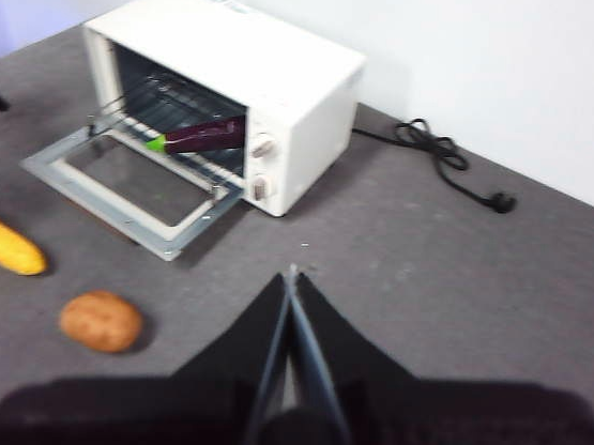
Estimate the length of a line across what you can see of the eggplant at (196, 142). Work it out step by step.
True size ≈ 3.9 cm
Edge pixels: (193, 125), (199, 152)
Size in pixels = √((199 − 193)² + (152 − 125)²) = 28 px
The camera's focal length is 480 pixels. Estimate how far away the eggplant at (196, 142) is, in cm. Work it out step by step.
Distance = focal length × true size ÷ size in pixels = 480 × 3.9 ÷ 28 = 66.9 cm
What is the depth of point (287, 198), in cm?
70.2
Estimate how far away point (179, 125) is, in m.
0.817
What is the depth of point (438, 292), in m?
0.682
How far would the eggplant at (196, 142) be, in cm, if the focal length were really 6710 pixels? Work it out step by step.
Distance = focal length × true size ÷ size in pixels = 6710 × 3.9 ÷ 28 = 934.6 cm
